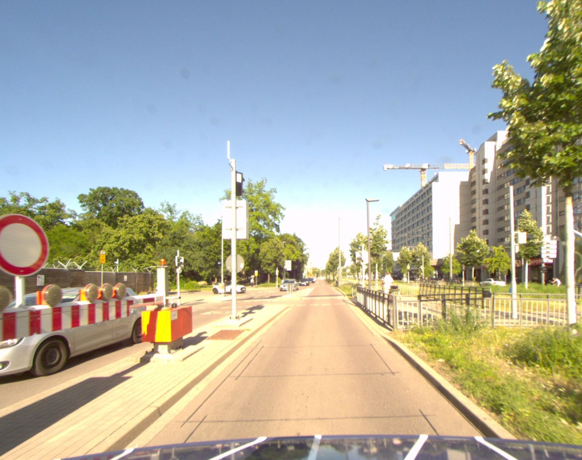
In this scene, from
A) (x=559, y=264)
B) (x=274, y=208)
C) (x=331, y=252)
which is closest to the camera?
(x=559, y=264)

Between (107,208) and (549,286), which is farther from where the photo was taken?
(107,208)

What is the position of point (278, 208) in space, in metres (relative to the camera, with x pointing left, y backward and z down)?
(2.11, -62.37, -3.87)

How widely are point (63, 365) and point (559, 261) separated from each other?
2300 inches

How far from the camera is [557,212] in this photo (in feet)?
194

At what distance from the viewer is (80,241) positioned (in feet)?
115

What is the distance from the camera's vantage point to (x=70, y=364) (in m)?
5.76

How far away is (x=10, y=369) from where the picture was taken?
16.1 ft

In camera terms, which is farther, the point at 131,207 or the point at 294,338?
the point at 131,207

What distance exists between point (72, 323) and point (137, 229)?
101 ft

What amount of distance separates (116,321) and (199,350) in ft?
8.60

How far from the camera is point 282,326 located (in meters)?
10.1

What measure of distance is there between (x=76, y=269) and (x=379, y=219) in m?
26.1

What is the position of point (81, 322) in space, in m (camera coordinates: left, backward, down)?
(2.48, -3.85, 1.13)

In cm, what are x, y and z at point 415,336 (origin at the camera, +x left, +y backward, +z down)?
(-305, -710, 258)

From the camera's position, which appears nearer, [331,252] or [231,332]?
[231,332]

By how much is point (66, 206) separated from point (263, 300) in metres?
37.6

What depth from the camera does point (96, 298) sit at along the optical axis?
7.02 metres

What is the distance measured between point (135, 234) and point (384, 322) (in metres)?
30.0

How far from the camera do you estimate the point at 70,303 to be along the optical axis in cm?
651

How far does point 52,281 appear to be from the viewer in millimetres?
14074

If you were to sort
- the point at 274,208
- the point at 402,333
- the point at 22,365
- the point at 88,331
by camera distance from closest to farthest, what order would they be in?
1. the point at 88,331
2. the point at 22,365
3. the point at 402,333
4. the point at 274,208

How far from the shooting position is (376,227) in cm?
2502
